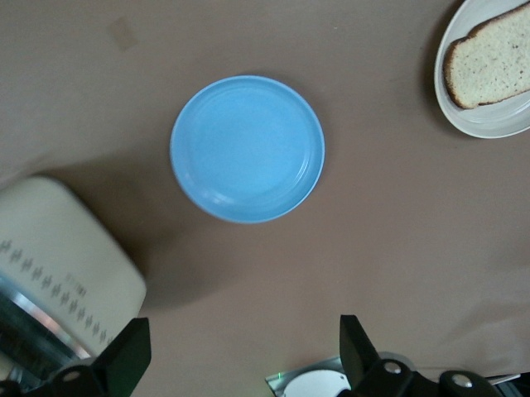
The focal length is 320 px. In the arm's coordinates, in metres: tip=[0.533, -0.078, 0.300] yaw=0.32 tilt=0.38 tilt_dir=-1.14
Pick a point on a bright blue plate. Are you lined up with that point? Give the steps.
Bright blue plate: at (247, 149)
Spot straight below the gripper: (248, 148)
Error right in the picture ~ -0.002 m
Error up in the picture ~ 0.000 m
Picture right, in the arm's axes = (cos(yaw), sin(yaw)) = (cos(0.32), sin(0.32)) = (0.949, 0.315)
Picture up, in the arm's axes = (-sin(yaw), cos(yaw)) = (-0.315, 0.949)
Move = error right * picture right + error up * picture up = -0.002 * (0.949, 0.315) + 0.000 * (-0.315, 0.949) = (-0.002, -0.001) m
Goal = tip + move = (0.533, -0.078) + (-0.002, -0.001) = (0.531, -0.079) m
Distance to move = sqrt((-0.002)**2 + (-0.001)**2) = 0.002 m
Lined up (within 0.02 m)? 0.002 < 0.02, so yes
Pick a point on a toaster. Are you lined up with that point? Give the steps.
Toaster: at (58, 265)
Spot straight below the gripper: (248, 148)
Error right in the picture ~ -0.219 m
Error up in the picture ~ -0.093 m
Picture right, in the arm's axes = (cos(yaw), sin(yaw)) = (cos(0.32), sin(0.32)) = (0.949, 0.315)
Picture up, in the arm's axes = (-sin(yaw), cos(yaw)) = (-0.315, 0.949)
Move = error right * picture right + error up * picture up = -0.219 * (0.949, 0.315) + (-0.093) * (-0.315, 0.949) = (-0.179, -0.157) m
Goal = tip + move = (0.533, -0.078) + (-0.179, -0.157) = (0.354, -0.235) m
Distance to move = sqrt((-0.179)**2 + (-0.157)**2) = 0.238 m
Lined up (within 0.02 m)? 0.238 >= 0.02, so no
